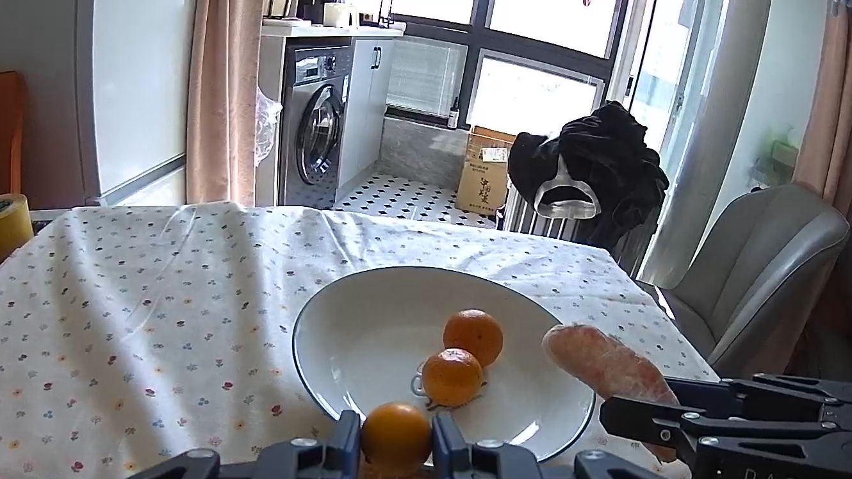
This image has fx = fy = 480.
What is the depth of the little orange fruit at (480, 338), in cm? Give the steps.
Actual size ≈ 4.5 cm
Opposite edges: (447, 320), (501, 349)
Apparent size = √((501 − 447)² + (349 − 320)²) = 61 px
Distance from the camera = focal length × actual size ÷ apparent size = 480 × 4.5 ÷ 61 = 35.4 cm
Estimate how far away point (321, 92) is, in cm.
176.9
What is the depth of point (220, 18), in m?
0.985
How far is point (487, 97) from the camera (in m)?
2.672
